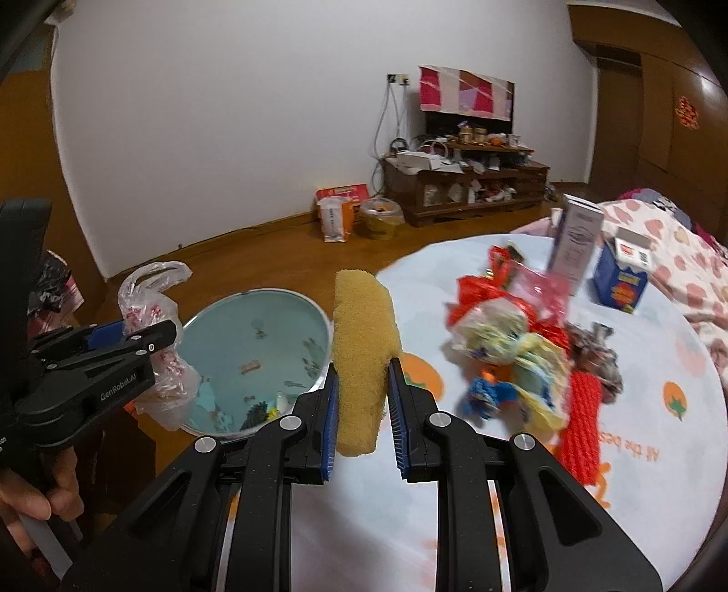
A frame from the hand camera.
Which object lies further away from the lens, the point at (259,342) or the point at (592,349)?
the point at (259,342)

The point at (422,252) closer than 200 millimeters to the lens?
no

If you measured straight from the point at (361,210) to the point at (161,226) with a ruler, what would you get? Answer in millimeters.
about 1453 millimeters

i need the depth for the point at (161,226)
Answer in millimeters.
about 1625 millimeters

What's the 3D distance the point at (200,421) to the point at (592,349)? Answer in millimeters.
about 463 millimeters

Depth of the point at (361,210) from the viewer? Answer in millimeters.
about 1693 millimeters

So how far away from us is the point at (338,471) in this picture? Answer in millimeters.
about 178 millimeters

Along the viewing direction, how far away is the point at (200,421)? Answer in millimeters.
about 300 millimeters

